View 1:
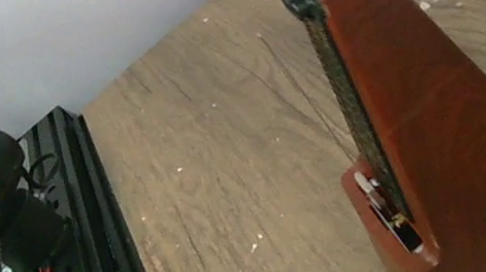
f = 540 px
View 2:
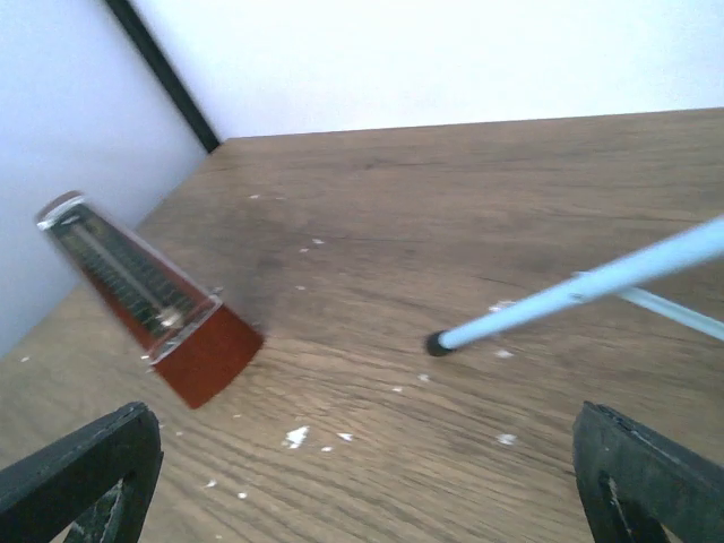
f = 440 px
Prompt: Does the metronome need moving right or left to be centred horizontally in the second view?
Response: right

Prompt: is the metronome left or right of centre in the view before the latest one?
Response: right

